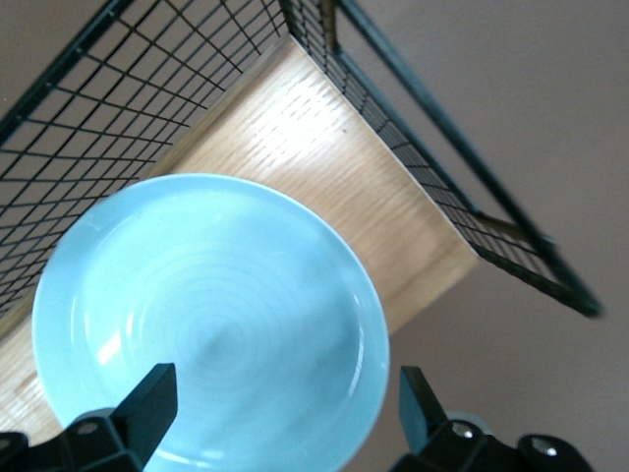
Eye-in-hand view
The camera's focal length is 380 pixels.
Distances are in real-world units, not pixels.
What distance is there between point 93,93 and point 594,249? Tell me briefly. Answer: About 0.407 m, straight-line.
Estimate the distance that separates point 287,290 and the plate at 212,324. Tell me briefly. Answer: approx 0.044 m
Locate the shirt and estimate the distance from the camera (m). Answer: I don't see any shirt in this image.
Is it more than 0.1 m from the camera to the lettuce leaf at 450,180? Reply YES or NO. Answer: I don't see any lettuce leaf in this image.
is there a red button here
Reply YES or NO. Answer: NO.
